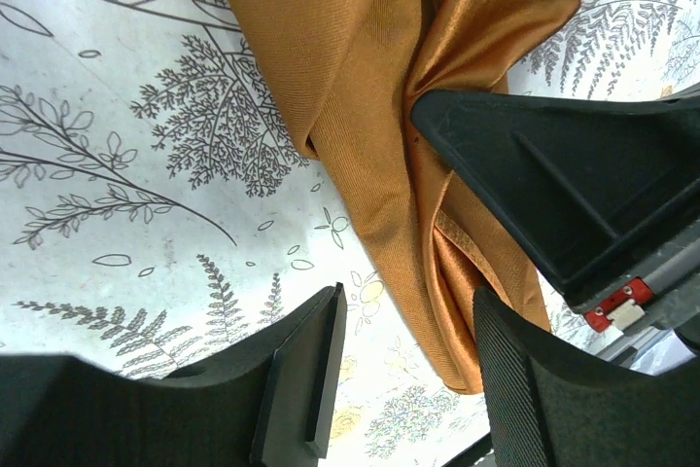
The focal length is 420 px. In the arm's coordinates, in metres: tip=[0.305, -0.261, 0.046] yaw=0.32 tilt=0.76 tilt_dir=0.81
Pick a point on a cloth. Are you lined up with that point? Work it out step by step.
Cloth: pixel (435, 48)
Where the gripper would land if lowered vertically: (354, 250)
Gap right in the image ≈ 0.029 m
Gap up in the image ≈ 0.076 m
Image right, in the arm's axes = (cos(yaw), sin(yaw)) = (cos(0.32), sin(0.32)) = (0.949, 0.315)
Image up, in the arm's axes = (-sin(yaw), cos(yaw)) = (-0.315, 0.949)
Move = gap right × image right + gap up × image up = 0.029 × (0.949, 0.315) + 0.076 × (-0.315, 0.949) = (0.004, 0.081) m
New position = tip + move = (0.305, -0.261) + (0.004, 0.081) = (0.309, -0.180) m
Distance to move = √(0.004² + 0.081²) = 0.081 m
Lined up (within 0.02 m)? 0.081 ≥ 0.02, so no
